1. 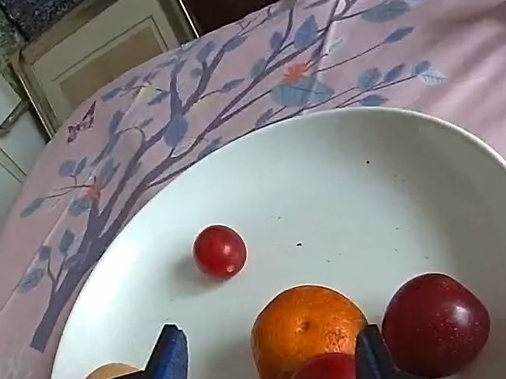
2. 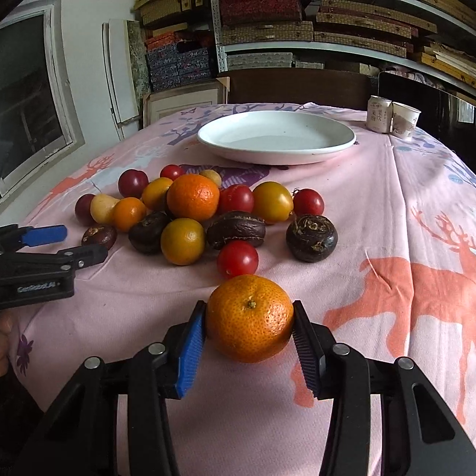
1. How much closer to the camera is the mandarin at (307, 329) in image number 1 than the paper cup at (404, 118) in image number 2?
190 mm.
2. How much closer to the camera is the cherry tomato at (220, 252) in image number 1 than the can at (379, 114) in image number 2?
143 mm.
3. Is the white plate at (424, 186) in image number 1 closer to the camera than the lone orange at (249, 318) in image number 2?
Nope.
